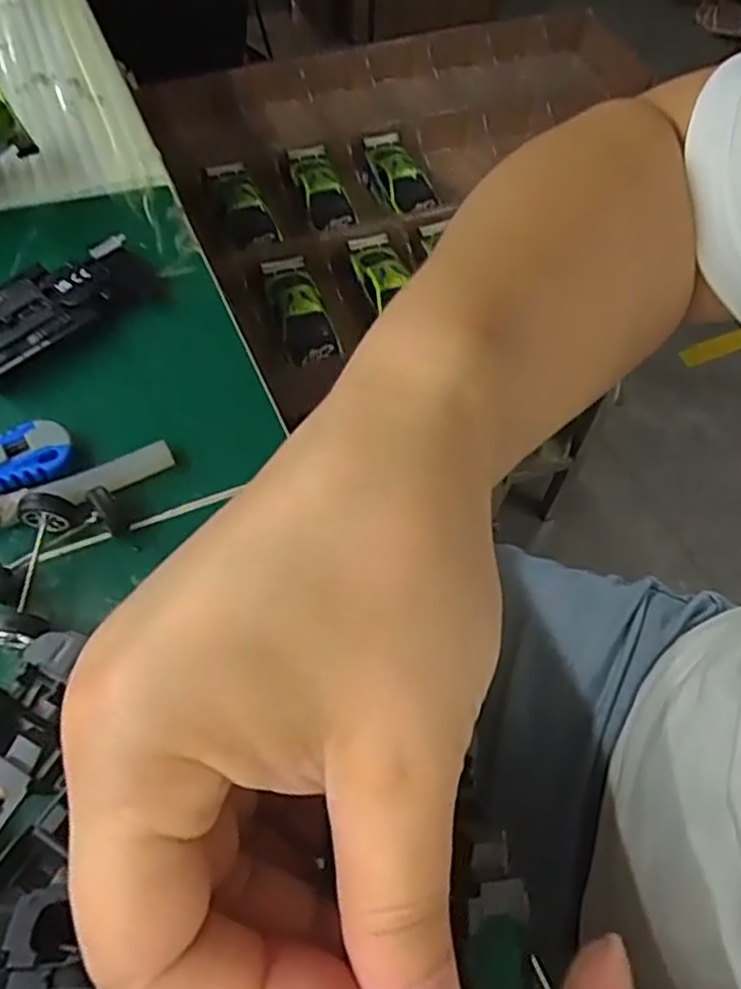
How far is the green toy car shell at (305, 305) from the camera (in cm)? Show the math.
Endpoints: (283, 259), (318, 361)
Physical span ≈ 9.5 cm
Span in the image = sqrt((318 - 283)^2 + (361 - 259)^2) = 108 px
Focal length ≈ 710 px
Distance from the camera = focal length * physical span / span in the image = 710 * 9.5 / 108 = 62.5 cm
